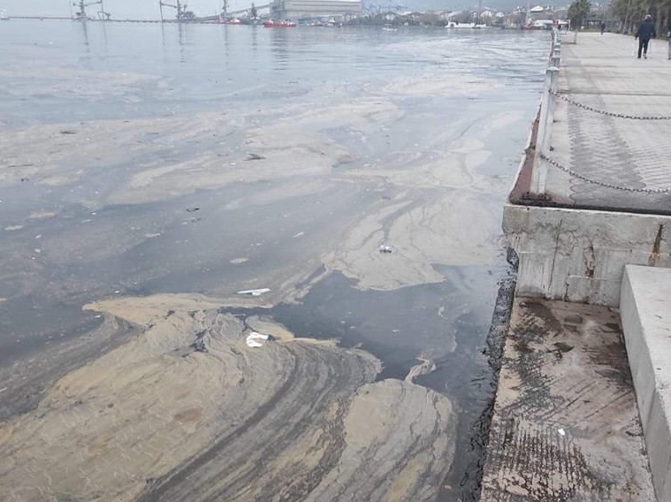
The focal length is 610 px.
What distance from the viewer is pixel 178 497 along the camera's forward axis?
352 centimetres

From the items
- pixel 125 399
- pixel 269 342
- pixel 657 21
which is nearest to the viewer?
pixel 125 399

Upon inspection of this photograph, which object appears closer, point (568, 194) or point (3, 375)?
point (3, 375)

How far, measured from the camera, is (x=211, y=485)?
3.62 meters

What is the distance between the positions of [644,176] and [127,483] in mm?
5639

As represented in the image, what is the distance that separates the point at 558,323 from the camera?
5.23 metres

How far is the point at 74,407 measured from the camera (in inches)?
168

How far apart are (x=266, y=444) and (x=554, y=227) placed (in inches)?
122

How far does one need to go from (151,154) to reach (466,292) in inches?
288

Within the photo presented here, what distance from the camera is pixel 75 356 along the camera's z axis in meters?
4.94

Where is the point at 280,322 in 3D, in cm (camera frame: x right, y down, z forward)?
(-51, 66, 564)

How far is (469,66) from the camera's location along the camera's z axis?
31315 millimetres

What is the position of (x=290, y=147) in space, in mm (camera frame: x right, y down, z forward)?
(-886, -2037, 11972)

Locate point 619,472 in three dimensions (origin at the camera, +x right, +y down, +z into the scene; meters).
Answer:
(1.63, 1.27, 3.49)

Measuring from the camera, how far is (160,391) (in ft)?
14.8

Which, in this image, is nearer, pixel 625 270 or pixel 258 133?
pixel 625 270

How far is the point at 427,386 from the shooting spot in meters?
4.73

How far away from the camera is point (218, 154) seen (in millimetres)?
11437

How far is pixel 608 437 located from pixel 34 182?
8.91m

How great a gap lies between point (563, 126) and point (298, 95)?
1143cm

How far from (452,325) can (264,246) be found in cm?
264

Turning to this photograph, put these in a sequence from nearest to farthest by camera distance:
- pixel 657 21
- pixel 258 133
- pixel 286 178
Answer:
1. pixel 286 178
2. pixel 258 133
3. pixel 657 21

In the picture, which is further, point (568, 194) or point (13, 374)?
point (568, 194)
